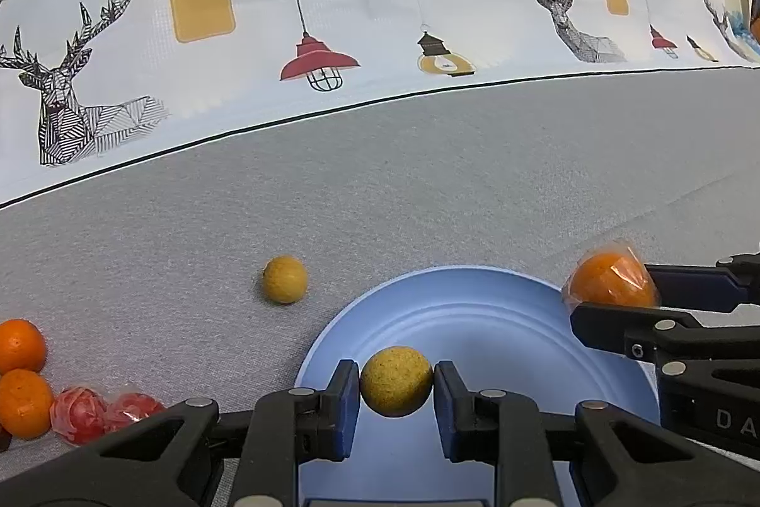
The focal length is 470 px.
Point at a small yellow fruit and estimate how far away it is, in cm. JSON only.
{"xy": [395, 380], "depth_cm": 14.1}
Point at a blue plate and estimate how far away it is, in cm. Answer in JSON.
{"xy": [494, 315], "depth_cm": 27.6}
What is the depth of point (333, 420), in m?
0.106
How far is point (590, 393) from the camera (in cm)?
25.2
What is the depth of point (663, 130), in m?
0.484
